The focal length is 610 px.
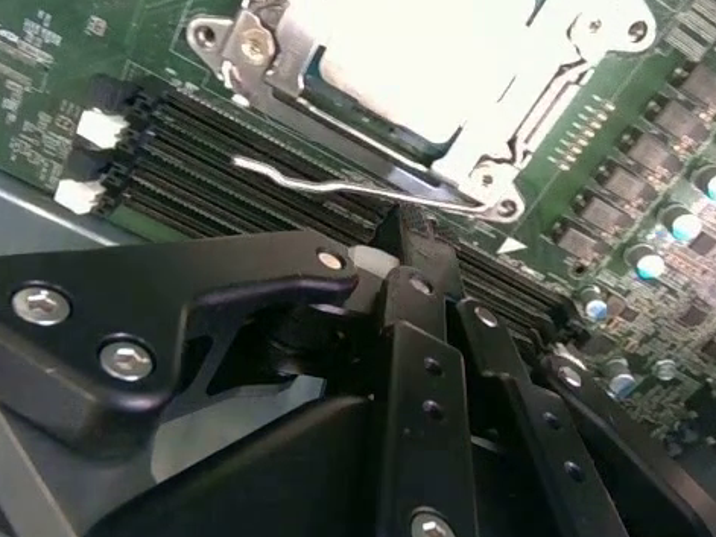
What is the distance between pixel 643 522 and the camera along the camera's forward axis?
0.094m

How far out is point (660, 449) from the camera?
104mm

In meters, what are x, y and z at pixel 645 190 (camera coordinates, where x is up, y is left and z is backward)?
(0.022, -0.082, -0.170)

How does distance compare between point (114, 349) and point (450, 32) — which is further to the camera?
point (450, 32)

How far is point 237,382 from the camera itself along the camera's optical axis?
102 millimetres

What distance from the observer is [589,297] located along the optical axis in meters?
0.183

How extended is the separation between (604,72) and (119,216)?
0.460ft

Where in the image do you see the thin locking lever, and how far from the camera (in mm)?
[345,184], 172 mm

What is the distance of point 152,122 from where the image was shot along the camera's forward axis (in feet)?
0.524

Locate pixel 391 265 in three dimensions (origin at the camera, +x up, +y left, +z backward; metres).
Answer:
(0.001, -0.007, -0.131)

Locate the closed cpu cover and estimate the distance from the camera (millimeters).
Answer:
(544, 111), 157 millimeters

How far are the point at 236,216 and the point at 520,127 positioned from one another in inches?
3.29

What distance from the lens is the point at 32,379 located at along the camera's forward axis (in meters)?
0.065

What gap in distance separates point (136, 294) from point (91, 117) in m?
0.087

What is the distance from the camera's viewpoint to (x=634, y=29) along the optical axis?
15.1 centimetres

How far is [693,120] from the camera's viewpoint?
0.154 meters

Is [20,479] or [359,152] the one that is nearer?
[20,479]

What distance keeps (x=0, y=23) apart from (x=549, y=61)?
0.139 meters

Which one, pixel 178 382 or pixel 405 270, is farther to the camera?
pixel 405 270
